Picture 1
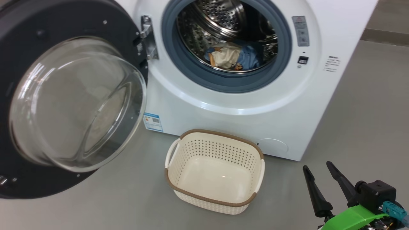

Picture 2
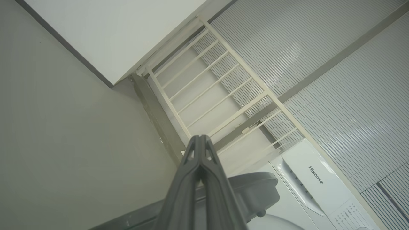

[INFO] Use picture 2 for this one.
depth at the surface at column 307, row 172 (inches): 18.4
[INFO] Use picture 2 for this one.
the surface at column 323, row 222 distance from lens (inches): 16.9
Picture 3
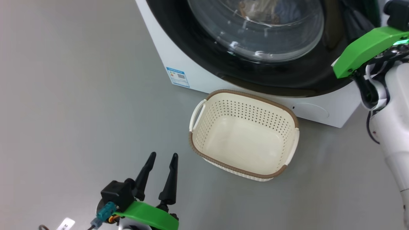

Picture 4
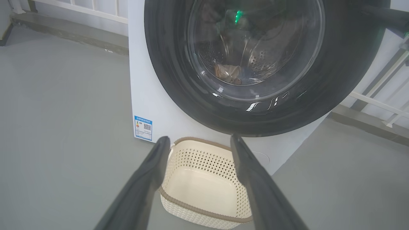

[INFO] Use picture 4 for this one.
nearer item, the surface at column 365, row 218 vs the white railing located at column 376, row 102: surface at column 365, row 218
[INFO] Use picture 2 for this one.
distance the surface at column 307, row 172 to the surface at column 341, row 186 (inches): 3.9
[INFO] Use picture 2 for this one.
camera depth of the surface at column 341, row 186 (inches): 17.4
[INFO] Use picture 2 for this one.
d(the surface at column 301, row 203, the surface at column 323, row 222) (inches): 2.9
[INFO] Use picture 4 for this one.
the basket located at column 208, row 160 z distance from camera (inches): 23.4
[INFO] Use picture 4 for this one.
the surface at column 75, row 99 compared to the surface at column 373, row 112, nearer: surface at column 75, row 99
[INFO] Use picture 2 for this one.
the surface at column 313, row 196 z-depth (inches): 17.7
